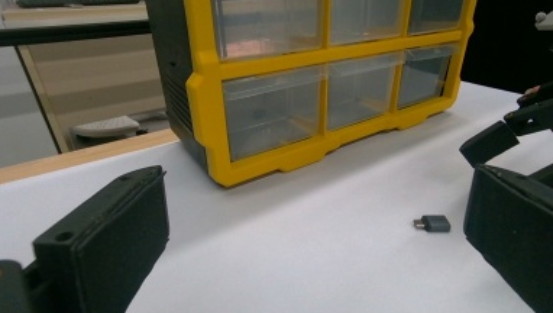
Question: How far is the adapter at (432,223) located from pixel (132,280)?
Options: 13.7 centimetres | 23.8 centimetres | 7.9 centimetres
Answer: 23.8 centimetres

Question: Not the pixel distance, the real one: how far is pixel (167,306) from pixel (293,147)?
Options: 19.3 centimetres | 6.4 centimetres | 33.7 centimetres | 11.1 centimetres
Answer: 19.3 centimetres

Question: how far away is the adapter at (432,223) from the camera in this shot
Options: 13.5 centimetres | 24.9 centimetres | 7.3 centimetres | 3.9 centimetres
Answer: 24.9 centimetres

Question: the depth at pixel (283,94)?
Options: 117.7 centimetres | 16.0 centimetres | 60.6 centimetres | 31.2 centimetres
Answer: 31.2 centimetres

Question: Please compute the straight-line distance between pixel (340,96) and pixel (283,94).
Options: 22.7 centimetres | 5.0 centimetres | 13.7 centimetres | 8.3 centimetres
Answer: 8.3 centimetres

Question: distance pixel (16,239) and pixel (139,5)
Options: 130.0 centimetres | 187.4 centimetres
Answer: 130.0 centimetres

